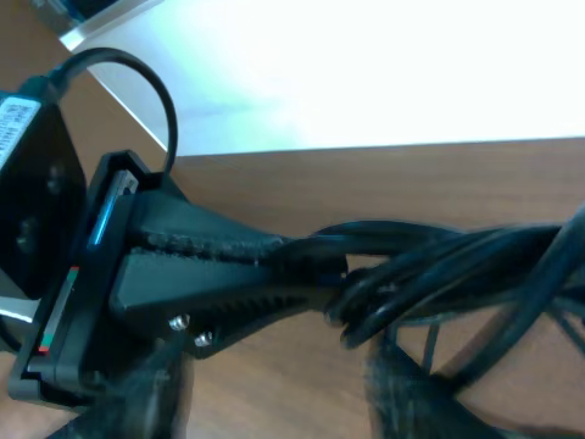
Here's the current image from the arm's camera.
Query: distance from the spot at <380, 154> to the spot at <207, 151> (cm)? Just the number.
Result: 49.5
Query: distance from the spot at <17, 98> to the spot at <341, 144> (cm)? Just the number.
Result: 69.8
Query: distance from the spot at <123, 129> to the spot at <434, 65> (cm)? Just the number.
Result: 78.6
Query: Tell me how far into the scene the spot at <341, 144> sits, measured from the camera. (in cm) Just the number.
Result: 76.4
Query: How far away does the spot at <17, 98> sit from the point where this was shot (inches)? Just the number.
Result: 3.8
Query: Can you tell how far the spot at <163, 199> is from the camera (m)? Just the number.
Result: 0.148
